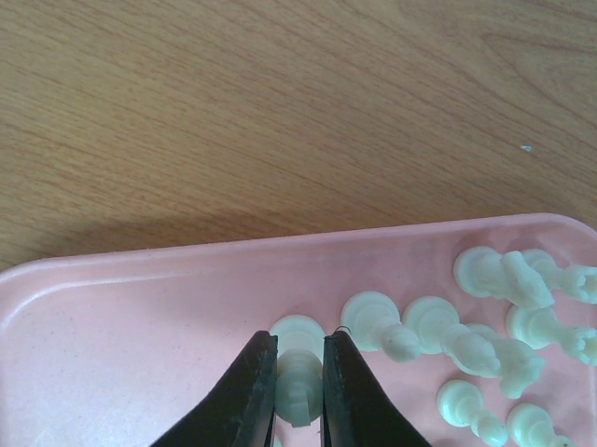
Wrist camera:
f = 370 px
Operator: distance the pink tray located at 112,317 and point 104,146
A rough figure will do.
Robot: 5 cm.
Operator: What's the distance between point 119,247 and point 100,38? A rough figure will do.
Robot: 7 cm.
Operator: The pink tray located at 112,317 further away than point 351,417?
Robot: Yep.
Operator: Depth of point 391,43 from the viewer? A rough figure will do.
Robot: 13 cm.
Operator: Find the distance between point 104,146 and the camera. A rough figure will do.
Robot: 12 cm.
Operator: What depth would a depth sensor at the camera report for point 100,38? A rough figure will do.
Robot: 12 cm.
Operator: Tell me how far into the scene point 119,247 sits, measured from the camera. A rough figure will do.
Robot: 12 cm.
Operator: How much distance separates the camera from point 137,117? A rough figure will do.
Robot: 12 cm.
